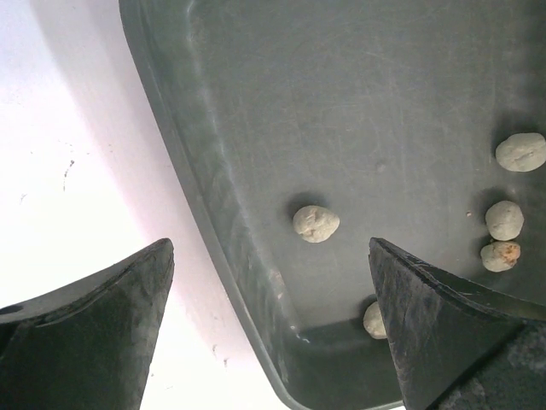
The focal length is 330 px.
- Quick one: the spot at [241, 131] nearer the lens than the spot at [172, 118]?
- no
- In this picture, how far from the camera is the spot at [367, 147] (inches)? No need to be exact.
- about 10 in
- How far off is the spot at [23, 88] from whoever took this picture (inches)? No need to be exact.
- about 8 in
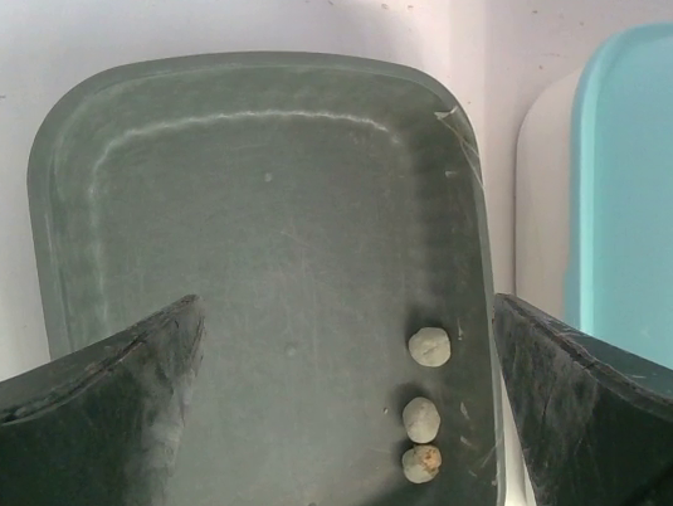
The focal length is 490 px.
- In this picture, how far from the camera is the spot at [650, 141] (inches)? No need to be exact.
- about 11 in
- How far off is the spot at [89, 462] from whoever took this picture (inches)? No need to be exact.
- about 3 in
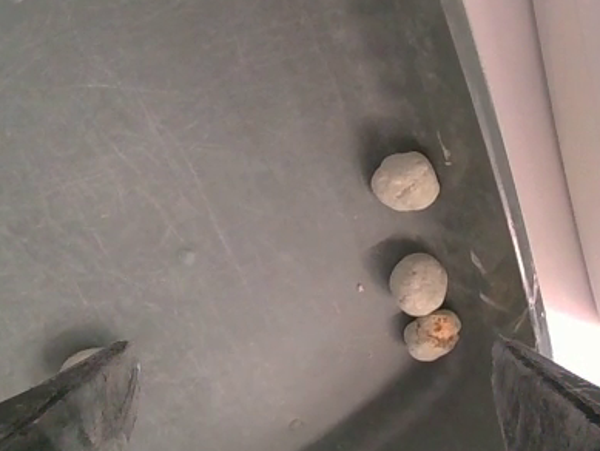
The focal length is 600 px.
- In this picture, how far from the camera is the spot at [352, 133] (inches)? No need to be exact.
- about 11 in
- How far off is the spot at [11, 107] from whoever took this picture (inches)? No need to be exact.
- about 9 in
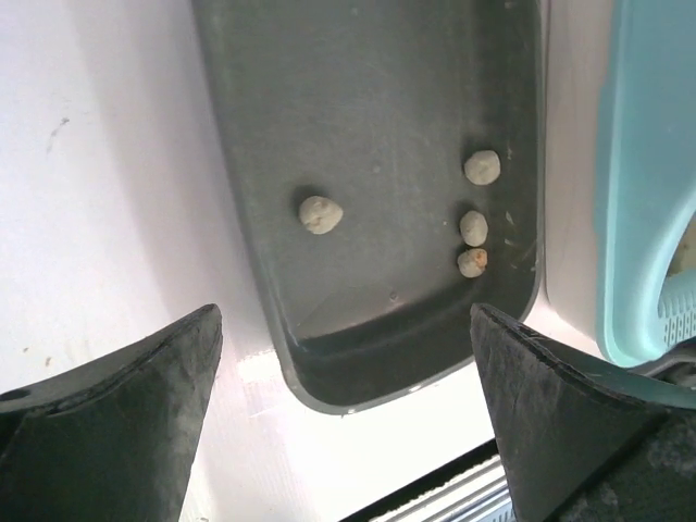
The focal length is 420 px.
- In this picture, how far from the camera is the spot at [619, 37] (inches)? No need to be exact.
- about 13 in
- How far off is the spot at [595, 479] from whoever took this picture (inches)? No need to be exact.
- about 3 in
